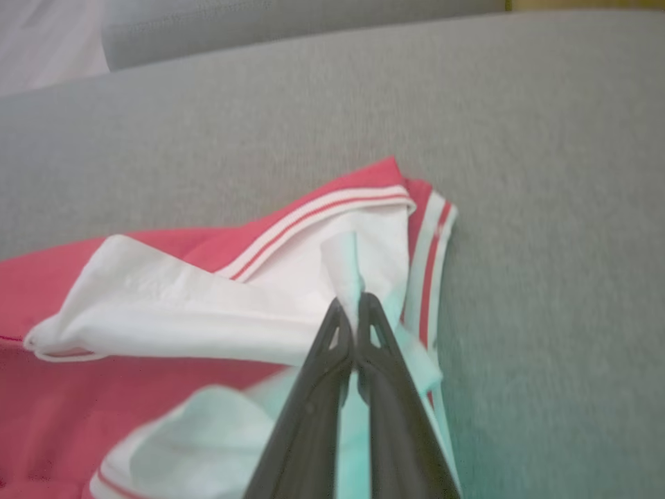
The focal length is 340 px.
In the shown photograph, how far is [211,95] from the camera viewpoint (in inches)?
10.80

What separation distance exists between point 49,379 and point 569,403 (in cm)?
24.1

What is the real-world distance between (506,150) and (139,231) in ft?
0.73

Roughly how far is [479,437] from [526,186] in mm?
132

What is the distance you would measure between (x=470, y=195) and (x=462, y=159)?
0.087 ft

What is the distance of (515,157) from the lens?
0.638 feet

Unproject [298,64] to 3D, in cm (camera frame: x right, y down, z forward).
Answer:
(-2.6, -14.4, 28.0)

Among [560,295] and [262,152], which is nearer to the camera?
[560,295]

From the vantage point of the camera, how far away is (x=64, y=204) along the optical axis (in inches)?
9.36

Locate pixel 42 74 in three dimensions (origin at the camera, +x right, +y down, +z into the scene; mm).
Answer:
(-994, -600, 1227)

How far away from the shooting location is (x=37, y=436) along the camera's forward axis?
0.15 m

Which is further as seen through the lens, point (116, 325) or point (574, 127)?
point (574, 127)

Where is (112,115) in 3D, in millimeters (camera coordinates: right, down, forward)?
(-175, -107, 287)

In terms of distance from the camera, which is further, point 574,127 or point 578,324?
point 574,127

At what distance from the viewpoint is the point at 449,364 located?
0.477 feet

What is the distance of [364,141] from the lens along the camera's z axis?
219 mm

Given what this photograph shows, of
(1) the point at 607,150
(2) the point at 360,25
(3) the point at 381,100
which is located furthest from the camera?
(2) the point at 360,25

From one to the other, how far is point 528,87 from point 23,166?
1.226 ft

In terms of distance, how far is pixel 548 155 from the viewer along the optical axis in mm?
192

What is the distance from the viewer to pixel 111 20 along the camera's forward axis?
506 mm

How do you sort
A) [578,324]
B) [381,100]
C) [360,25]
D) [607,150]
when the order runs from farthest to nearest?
1. [360,25]
2. [381,100]
3. [607,150]
4. [578,324]

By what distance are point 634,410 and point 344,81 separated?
10.05 inches

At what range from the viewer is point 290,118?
24.2 centimetres
